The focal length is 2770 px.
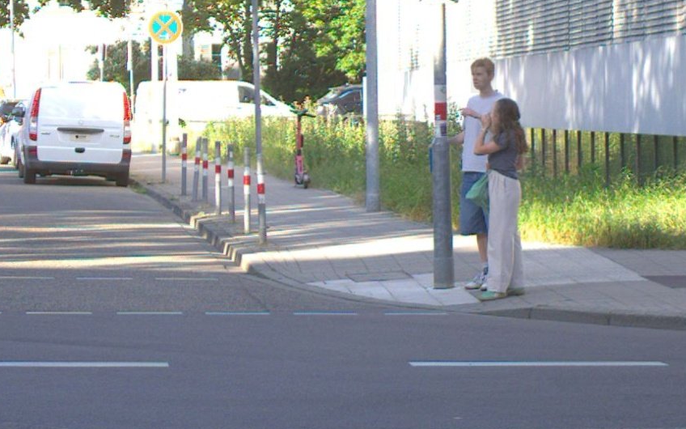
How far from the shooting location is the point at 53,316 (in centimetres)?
2043

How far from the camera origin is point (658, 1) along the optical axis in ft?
118

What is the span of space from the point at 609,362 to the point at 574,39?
27.1 m

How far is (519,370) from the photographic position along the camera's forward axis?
16.3 m

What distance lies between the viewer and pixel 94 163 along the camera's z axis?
47.8 meters

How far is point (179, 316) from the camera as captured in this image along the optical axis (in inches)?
812

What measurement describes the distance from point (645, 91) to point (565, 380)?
20.9 metres

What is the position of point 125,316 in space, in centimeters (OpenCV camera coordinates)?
(-161, 75, 2060)

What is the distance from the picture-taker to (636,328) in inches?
785

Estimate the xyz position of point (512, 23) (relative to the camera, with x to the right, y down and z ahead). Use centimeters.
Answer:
(314, -350, 5149)

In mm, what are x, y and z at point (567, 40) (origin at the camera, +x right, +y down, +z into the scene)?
(3574, -2753, 44360)

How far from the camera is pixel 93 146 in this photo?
4786 cm

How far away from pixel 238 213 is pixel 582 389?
2046cm

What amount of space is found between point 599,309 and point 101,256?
8.77 metres

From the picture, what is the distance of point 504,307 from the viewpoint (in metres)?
21.5

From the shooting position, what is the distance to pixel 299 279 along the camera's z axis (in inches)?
975
